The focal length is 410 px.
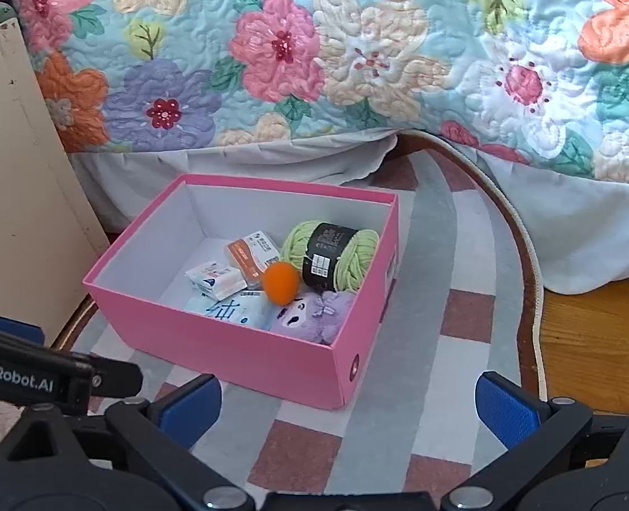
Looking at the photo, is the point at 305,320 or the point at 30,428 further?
the point at 305,320

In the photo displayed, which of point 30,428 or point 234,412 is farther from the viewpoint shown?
point 234,412

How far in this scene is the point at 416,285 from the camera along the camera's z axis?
47.5cm

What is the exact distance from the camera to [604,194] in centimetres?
34.6

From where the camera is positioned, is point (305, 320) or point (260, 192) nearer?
point (305, 320)

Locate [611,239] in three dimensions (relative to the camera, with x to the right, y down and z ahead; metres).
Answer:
(0.327, -0.023, 0.376)

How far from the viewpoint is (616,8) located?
10.15 inches

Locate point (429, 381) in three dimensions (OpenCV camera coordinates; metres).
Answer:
(0.112, 0.122, 0.383)

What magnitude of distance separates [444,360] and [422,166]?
26.7cm

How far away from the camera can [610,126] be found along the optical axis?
31.0 centimetres

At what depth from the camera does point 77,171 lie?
0.567 m

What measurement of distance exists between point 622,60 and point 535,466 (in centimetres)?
38.2

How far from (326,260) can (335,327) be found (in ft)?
0.249

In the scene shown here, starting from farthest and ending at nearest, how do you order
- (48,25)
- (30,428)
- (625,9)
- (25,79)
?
(48,25) > (25,79) > (625,9) > (30,428)

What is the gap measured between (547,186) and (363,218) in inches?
8.12

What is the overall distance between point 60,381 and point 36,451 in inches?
3.33

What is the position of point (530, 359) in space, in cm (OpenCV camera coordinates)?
(22.2, 10.6, 38.0)

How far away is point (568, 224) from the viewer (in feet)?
1.303

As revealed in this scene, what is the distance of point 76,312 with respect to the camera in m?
0.521

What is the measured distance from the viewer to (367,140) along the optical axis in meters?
0.509

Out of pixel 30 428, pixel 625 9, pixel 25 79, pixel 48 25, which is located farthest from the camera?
pixel 48 25

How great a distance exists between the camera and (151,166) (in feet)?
1.848

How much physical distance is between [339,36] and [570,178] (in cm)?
28.0
